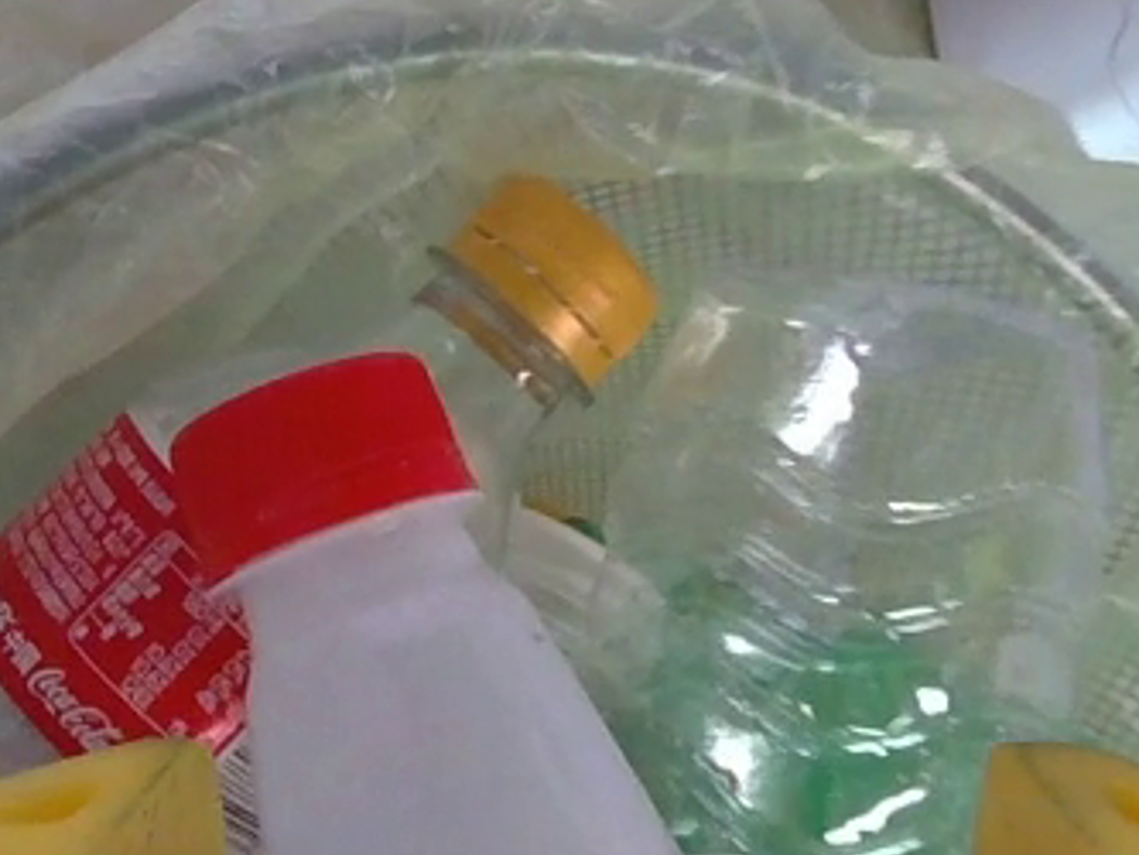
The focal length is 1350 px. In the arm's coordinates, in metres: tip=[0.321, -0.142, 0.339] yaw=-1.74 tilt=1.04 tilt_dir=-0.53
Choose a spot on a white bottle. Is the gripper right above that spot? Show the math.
White bottle: pixel (412, 750)
Spot straight below the gripper: (385, 766)
Offset right in the picture ≈ 0.003 m
Offset up in the picture ≈ 0.001 m
Picture right, in the arm's axes = (cos(yaw), sin(yaw)) = (cos(-1.74), sin(-1.74)) = (-0.168, -0.986)
Picture up, in the arm's axes = (-sin(yaw), cos(yaw)) = (0.986, -0.168)
Move = offset right · picture right + offset up · picture up = 0.003 · (-0.168, -0.986) + 0.001 · (0.986, -0.168) = (0.000, -0.003) m
Goal = tip + move = (0.321, -0.142) + (0.000, -0.003) = (0.321, -0.145) m
Length of the move = √(0.000² + (-0.003)²) = 0.003 m
Lined up (within 0.02 m)? 0.003 < 0.02, so yes
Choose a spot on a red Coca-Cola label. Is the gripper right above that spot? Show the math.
Red Coca-Cola label: pixel (104, 596)
Spot straight below the gripper: (385, 766)
Offset right in the picture ≈ -0.019 m
Offset up in the picture ≈ 0.021 m
Picture right, in the arm's axes = (cos(yaw), sin(yaw)) = (cos(-1.74), sin(-1.74)) = (-0.168, -0.986)
Picture up, in the arm's axes = (-sin(yaw), cos(yaw)) = (0.986, -0.168)
Move = offset right · picture right + offset up · picture up = -0.019 · (-0.168, -0.986) + 0.021 · (0.986, -0.168) = (0.024, 0.015) m
Goal = tip + move = (0.321, -0.142) + (0.024, 0.015) = (0.345, -0.127) m
Length of the move = √(0.024² + 0.015²) = 0.028 m
Lined up (within 0.02 m)? 0.028 ≥ 0.02, so no
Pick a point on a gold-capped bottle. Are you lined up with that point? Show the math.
Gold-capped bottle: pixel (548, 278)
Spot straight below the gripper: (385, 766)
Offset right in the picture ≈ 0.030 m
Offset up in the picture ≈ 0.068 m
Picture right, in the arm's axes = (cos(yaw), sin(yaw)) = (cos(-1.74), sin(-1.74)) = (-0.168, -0.986)
Picture up, in the arm's axes = (-sin(yaw), cos(yaw)) = (0.986, -0.168)
Move = offset right · picture right + offset up · picture up = 0.030 · (-0.168, -0.986) + 0.068 · (0.986, -0.168) = (0.062, -0.041) m
Goal = tip + move = (0.321, -0.142) + (0.062, -0.041) = (0.383, -0.183) m
Length of the move = √(0.062² + (-0.041)²) = 0.074 m
Lined up (within 0.02 m)? 0.074 ≥ 0.02, so no
